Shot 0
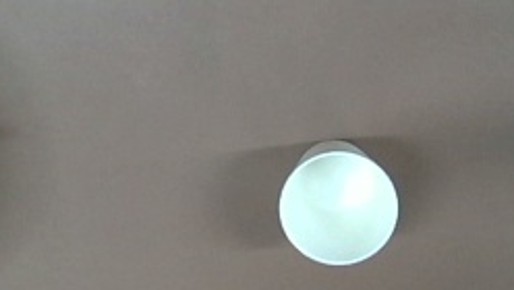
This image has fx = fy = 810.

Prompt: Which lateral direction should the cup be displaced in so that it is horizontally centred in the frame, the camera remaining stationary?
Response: Left

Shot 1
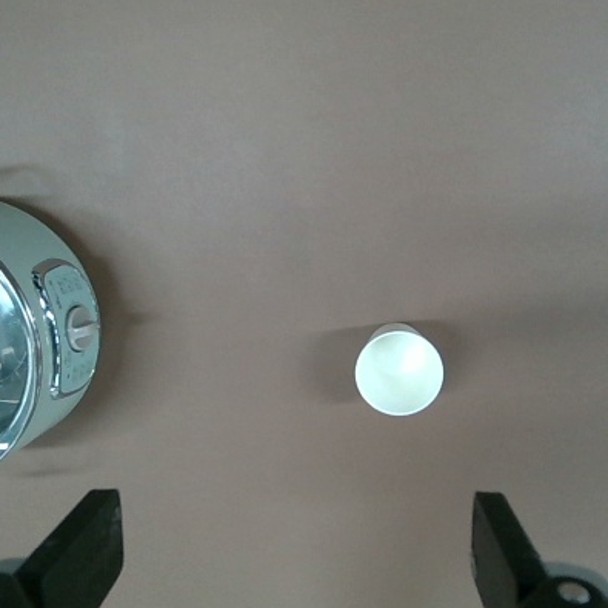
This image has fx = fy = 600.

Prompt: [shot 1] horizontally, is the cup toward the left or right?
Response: Right

